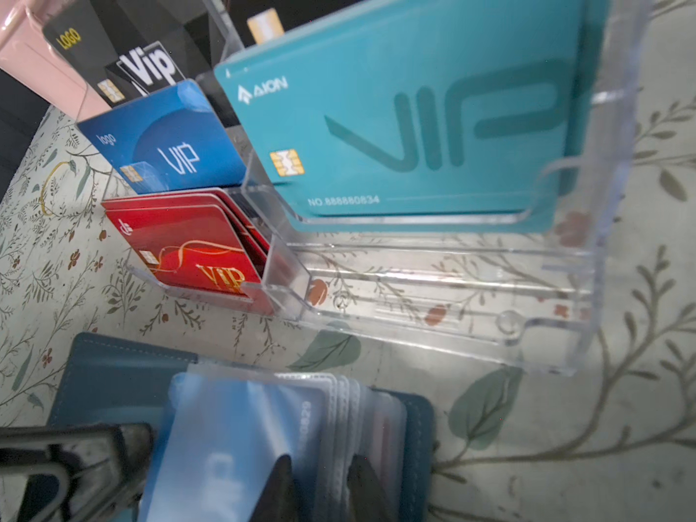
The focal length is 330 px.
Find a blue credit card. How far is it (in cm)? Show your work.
Location: (401, 107)
Edge pixels: (235, 110), (570, 103)
Apparent size = √((570 - 235)² + (110 - 103)²) = 335 px
Real size ≈ 8.6 cm
Depth = focal length · real size / apparent size = 330 · 8.6 / 335 = 8.5 cm
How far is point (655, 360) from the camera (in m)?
0.09
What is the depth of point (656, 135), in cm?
10.4
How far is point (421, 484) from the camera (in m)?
0.10
